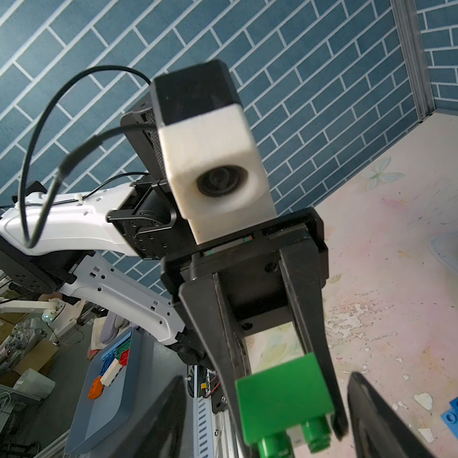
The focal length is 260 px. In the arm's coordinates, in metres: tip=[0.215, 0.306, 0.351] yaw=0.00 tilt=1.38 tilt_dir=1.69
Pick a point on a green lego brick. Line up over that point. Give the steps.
Green lego brick: at (284, 399)
Where the gripper would land: (260, 384)
Error right in the picture ≈ 0.011 m
Error up in the picture ≈ -0.007 m
Picture right, in the arm's axes = (cos(yaw), sin(yaw)) = (cos(0.00), sin(0.00)) = (1.000, 0.000)
Picture up, in the arm's axes = (-sin(yaw), cos(yaw)) = (0.000, 1.000)
Move = error right × picture right + error up × picture up = 0.011 × (1.000, 0.000) + (-0.007) × (0.000, 1.000) = (0.011, -0.007) m
Goal = tip + move = (0.215, 0.306) + (0.011, -0.007) = (0.226, 0.299) m
Distance to move = √(0.011² + (-0.007)²) = 0.013 m
Lined up before moving (within 0.02 m)? 0.013 < 0.02, so yes
